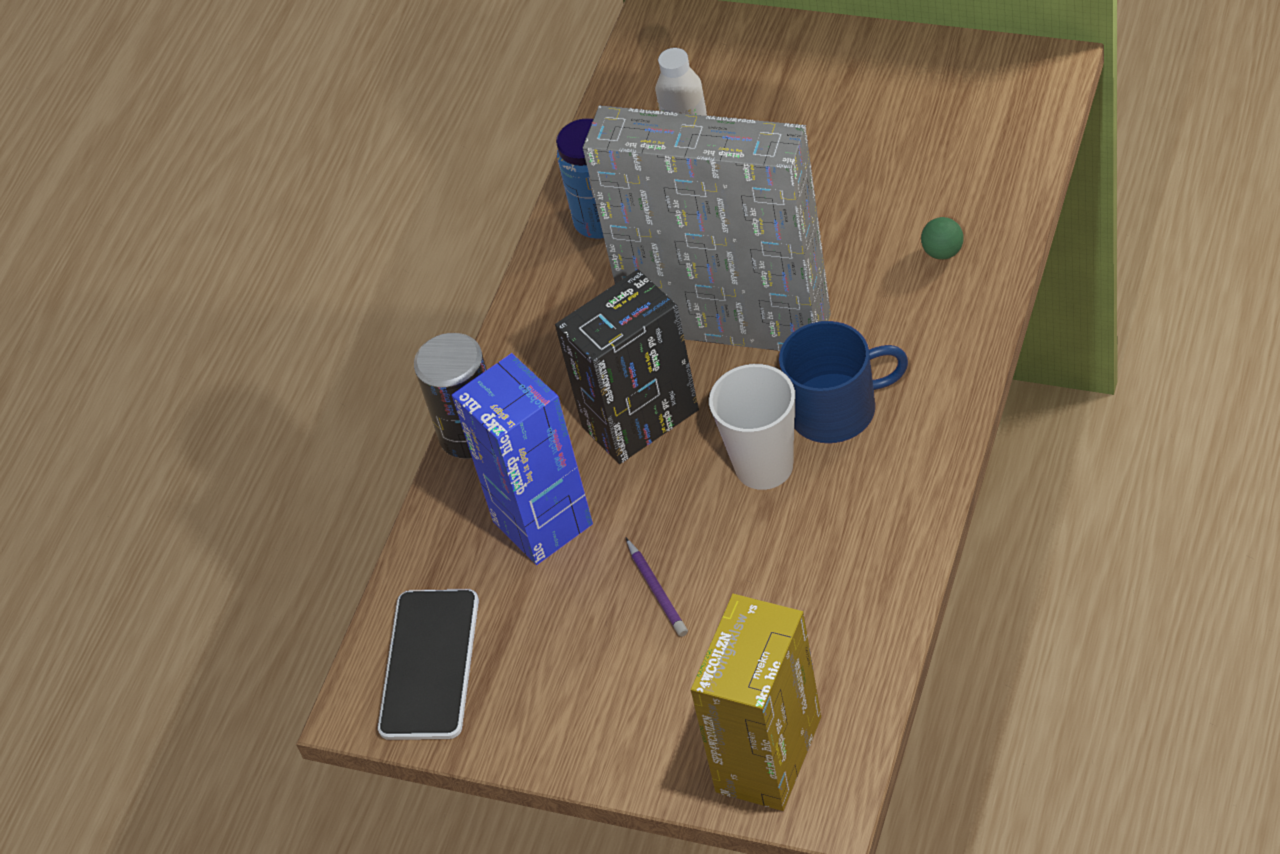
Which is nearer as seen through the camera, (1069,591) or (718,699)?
(718,699)

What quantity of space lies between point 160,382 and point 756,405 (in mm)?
1265

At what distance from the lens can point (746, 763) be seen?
2.199 meters

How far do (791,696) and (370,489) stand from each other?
122.2 centimetres

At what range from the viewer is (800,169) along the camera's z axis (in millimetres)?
2374

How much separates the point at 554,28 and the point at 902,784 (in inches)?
53.89

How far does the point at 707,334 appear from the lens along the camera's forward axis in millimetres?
2570

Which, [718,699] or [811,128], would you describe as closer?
[718,699]

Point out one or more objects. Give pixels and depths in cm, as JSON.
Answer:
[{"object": "ball", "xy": [942, 238], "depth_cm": 257.1}]

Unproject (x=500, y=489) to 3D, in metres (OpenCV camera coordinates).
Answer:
(-0.129, 0.058, 2.386)

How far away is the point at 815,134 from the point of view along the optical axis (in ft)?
8.973

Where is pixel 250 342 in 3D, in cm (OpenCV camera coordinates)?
(-52.5, -11.4, 348.8)

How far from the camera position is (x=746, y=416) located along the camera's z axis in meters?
2.460

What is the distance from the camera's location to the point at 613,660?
7.763 feet

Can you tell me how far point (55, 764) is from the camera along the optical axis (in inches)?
122.67

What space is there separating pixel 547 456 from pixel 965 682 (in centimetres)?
84.0

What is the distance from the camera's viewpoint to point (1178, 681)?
296.1 cm

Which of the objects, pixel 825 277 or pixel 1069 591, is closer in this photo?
pixel 825 277
